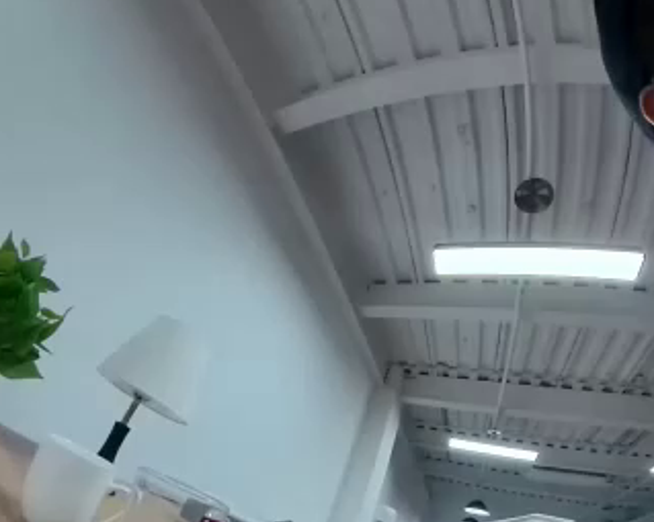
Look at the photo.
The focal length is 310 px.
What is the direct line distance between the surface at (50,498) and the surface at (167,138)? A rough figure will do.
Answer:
Around 1.4m, point to point.
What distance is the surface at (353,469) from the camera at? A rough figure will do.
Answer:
Roughly 2.2m from the viewpoint.
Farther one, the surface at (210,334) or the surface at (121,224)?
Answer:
The surface at (210,334) is the farther one.
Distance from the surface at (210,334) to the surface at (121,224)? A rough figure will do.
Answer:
I get 0.6m.
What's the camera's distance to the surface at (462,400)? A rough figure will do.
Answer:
It's 2.7m away.
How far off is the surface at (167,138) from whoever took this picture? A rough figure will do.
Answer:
Estimated at 1.3m.
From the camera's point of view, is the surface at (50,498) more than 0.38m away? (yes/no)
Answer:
no
